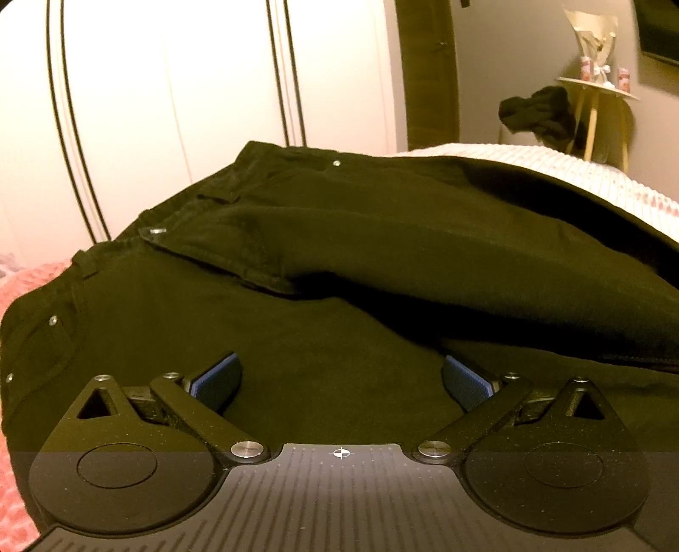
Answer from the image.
### how far is it the spot at pixel [412, 252] to the spot at pixel [390, 291]
(Unit: inches) Use a full sentence.
The spot at pixel [412, 252] and the spot at pixel [390, 291] are 0.9 inches apart.

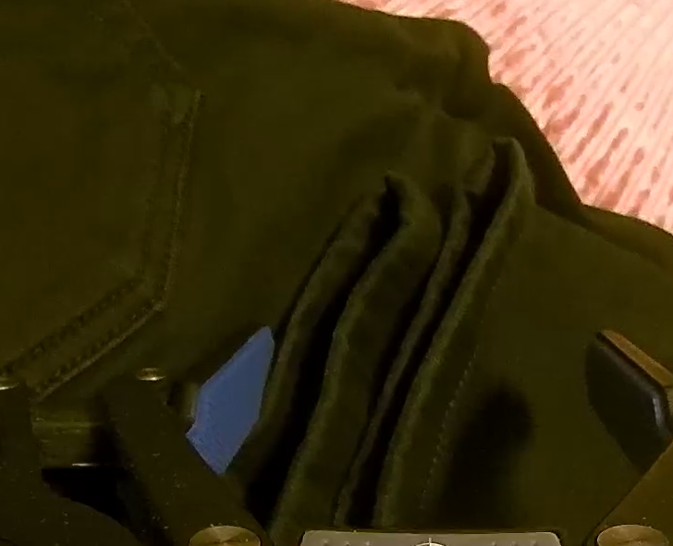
### how far is it the spot at pixel [459, 163] to the spot at pixel [438, 38]
(Unit: inches) Use a full sentence.
The spot at pixel [459, 163] and the spot at pixel [438, 38] are 2.2 inches apart.

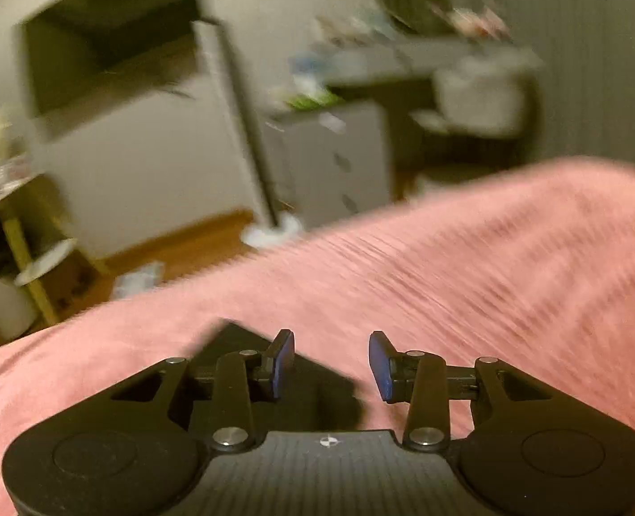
### how far is it the spot at pixel [278, 102] to the spot at pixel [193, 260]
(Unit: inches) Use a full sentence.
The spot at pixel [278, 102] and the spot at pixel [193, 260] are 32.8 inches apart.

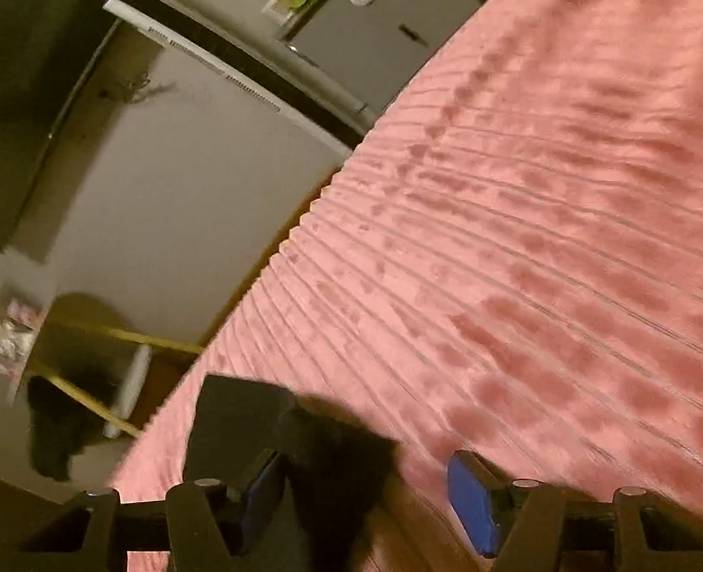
### how far is it the spot at pixel [223, 37] to the spot at pixel [571, 388]
(Unit: inches) Use a full sentence.
The spot at pixel [223, 37] and the spot at pixel [571, 388] are 52.0 inches apart.

